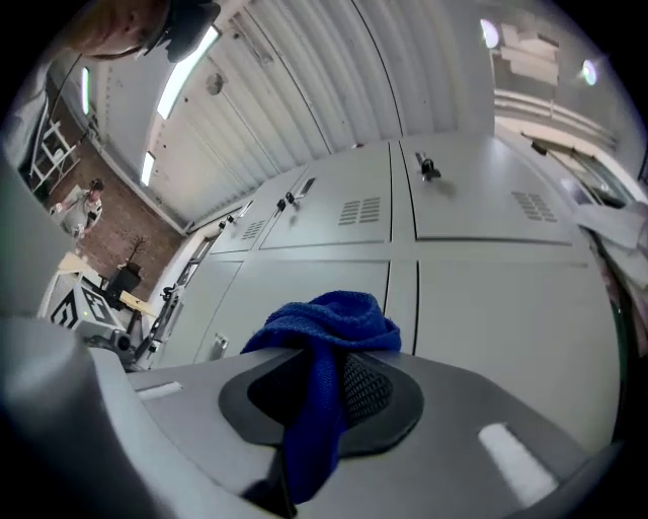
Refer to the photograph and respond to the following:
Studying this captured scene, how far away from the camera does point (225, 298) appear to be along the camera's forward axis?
0.873ft

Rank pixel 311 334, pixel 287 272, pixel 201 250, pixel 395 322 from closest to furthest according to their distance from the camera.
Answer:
1. pixel 311 334
2. pixel 395 322
3. pixel 287 272
4. pixel 201 250

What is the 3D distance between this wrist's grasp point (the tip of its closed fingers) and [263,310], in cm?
13.1

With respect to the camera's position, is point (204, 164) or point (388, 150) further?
point (204, 164)

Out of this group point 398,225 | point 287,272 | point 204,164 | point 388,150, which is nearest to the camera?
point 398,225

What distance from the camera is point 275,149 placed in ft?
5.029

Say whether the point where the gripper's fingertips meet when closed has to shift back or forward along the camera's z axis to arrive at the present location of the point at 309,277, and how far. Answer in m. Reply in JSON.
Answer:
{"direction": "forward", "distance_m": 0.103}

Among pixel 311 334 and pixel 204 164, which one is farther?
pixel 204 164

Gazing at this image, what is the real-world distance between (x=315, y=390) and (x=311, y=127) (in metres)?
1.849

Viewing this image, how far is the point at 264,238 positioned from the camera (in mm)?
331

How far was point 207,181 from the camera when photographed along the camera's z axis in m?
2.139

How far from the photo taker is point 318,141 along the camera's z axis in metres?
1.367

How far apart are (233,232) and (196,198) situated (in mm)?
3407

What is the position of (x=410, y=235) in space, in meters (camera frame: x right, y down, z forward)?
(0.110, -0.032, 0.178)

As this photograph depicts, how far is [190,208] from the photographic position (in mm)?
2898

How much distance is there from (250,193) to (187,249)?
241.7cm

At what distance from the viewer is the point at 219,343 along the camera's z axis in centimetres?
20.6

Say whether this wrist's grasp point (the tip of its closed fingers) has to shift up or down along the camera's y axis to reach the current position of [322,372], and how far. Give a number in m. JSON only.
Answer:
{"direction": "down", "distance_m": 0.020}

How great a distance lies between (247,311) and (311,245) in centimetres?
14.7

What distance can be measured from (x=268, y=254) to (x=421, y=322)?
265 millimetres

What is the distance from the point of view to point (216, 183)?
2166 millimetres

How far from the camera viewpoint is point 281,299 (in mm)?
206

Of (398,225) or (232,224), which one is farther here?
(232,224)

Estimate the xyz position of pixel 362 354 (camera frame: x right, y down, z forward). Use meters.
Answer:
(0.023, 0.055, 0.081)

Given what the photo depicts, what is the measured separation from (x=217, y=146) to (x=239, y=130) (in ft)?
1.639

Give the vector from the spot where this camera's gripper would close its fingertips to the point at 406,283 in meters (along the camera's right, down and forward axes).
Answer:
(0.093, -0.030, 0.041)

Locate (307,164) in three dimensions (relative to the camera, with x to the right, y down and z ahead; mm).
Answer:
(-66, -385, 551)
